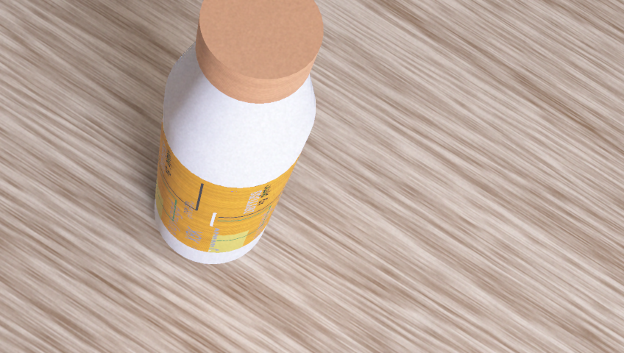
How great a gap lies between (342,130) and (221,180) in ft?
0.384

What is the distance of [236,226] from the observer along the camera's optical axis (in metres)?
0.284

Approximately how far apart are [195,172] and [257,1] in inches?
2.33

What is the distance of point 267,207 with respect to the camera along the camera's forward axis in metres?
0.281

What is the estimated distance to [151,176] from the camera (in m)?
0.331

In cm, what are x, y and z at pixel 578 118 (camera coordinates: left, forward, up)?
(-11.6, 37.9, 2.5)

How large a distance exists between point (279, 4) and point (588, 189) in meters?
0.205

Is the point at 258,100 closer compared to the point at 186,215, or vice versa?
the point at 258,100

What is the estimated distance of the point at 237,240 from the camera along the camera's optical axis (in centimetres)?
30.1

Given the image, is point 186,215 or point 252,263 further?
point 252,263

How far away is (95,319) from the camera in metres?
0.308

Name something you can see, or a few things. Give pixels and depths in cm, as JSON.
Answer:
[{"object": "bottle", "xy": [235, 124], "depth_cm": 22.4}]

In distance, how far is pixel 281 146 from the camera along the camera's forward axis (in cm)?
23.6

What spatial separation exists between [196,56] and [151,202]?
0.117m

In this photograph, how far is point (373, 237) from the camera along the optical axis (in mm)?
340

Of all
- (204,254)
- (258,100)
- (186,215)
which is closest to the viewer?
(258,100)

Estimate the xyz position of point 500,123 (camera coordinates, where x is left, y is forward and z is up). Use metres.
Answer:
(-0.080, 0.371, 0.023)

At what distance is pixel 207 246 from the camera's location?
0.995 ft
